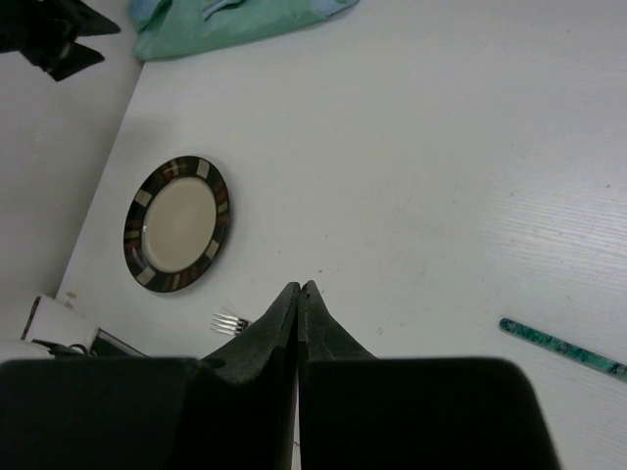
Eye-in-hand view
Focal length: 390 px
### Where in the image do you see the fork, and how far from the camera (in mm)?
[227, 321], 543 millimetres

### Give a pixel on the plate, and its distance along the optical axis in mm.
[177, 225], 619 millimetres

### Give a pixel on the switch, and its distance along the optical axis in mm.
I can't spot any switch.

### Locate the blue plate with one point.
The camera can't see the blue plate from here.

